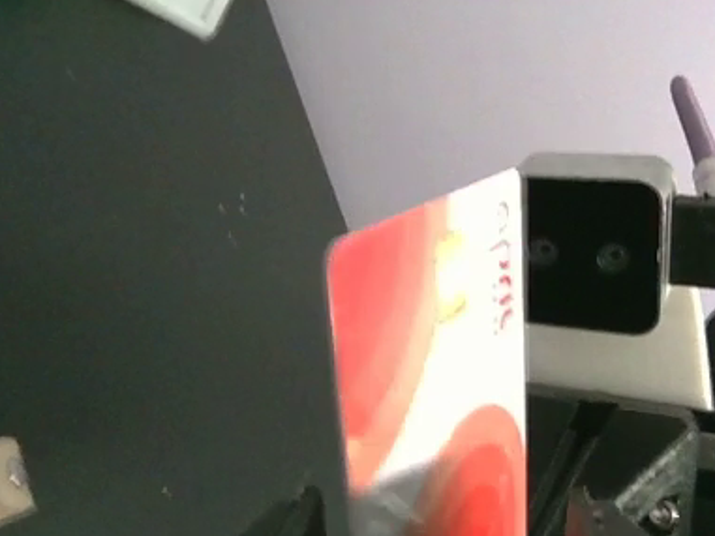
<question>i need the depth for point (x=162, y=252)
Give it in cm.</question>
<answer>42.3 cm</answer>
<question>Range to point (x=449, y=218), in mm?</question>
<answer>89 mm</answer>
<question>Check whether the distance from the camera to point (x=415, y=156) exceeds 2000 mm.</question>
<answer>no</answer>
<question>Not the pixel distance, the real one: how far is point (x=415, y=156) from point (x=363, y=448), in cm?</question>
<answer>73.8 cm</answer>
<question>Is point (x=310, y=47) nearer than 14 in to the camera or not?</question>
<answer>no</answer>
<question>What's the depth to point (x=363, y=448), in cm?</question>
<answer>8.3 cm</answer>
